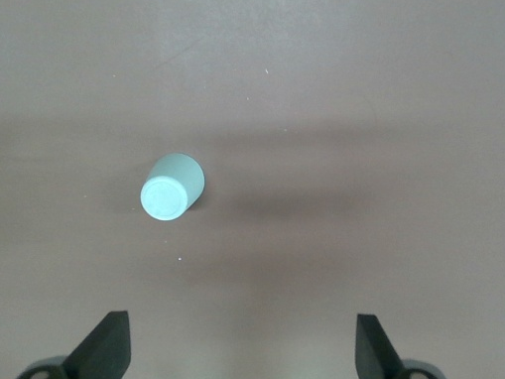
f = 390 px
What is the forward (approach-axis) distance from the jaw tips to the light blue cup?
288 millimeters
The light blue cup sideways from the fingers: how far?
left 101 millimeters
